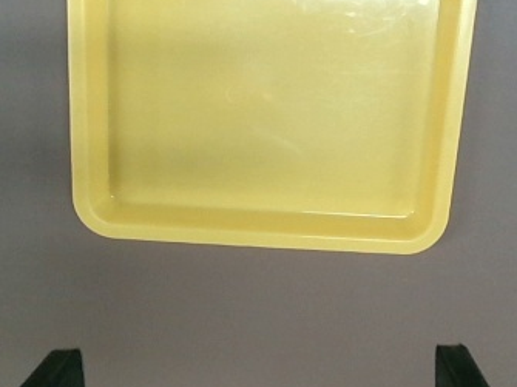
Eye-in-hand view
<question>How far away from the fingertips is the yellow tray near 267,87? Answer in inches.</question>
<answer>15 inches in a straight line.</answer>
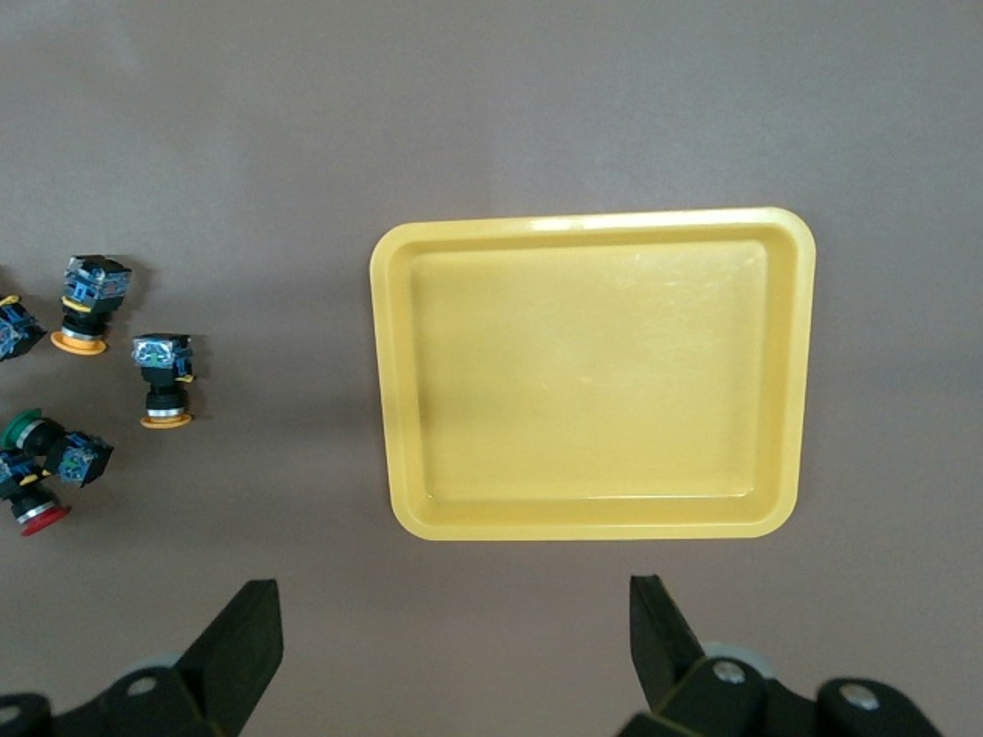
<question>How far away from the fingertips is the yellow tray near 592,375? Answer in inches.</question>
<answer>14 inches in a straight line.</answer>
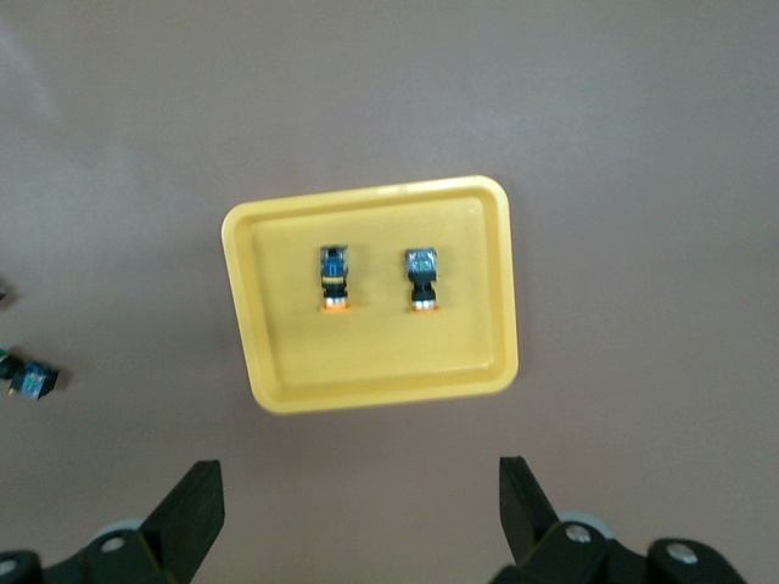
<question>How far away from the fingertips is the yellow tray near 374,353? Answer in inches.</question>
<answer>17 inches in a straight line.</answer>
